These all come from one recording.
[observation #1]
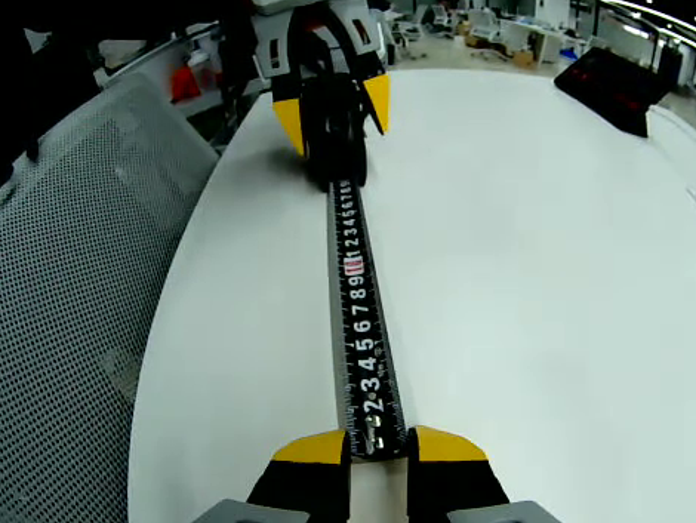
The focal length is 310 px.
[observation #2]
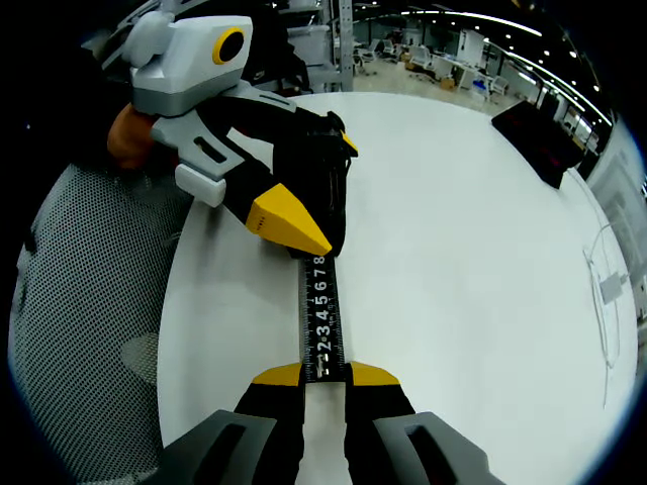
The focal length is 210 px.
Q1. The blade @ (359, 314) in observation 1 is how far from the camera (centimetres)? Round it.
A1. 16 cm

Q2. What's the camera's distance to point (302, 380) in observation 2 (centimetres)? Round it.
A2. 9 cm

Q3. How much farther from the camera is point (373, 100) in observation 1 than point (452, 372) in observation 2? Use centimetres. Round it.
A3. 11 cm

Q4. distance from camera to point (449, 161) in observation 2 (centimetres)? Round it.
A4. 23 cm

